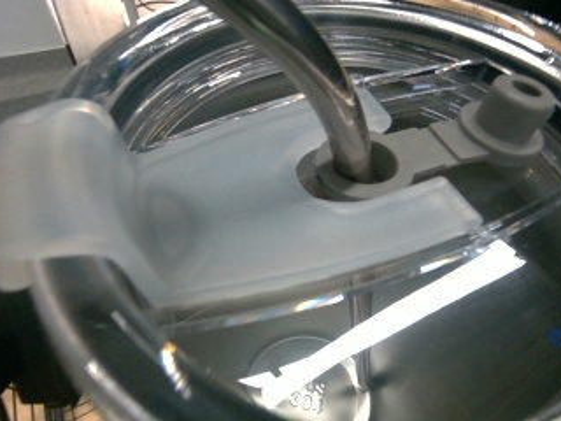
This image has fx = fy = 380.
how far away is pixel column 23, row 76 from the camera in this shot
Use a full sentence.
The estimated depth of pixel column 23, row 76 from the camera is 1.41m.
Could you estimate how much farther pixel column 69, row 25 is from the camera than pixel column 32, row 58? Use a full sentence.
Along the depth axis, pixel column 69, row 25 lies beyond pixel column 32, row 58 by 0.22m.
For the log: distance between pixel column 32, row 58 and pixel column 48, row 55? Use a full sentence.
Taking depth into account, pixel column 32, row 58 and pixel column 48, row 55 are 0.05m apart.
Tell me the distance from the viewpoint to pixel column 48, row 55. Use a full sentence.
The camera is separated from pixel column 48, row 55 by 1.42m.
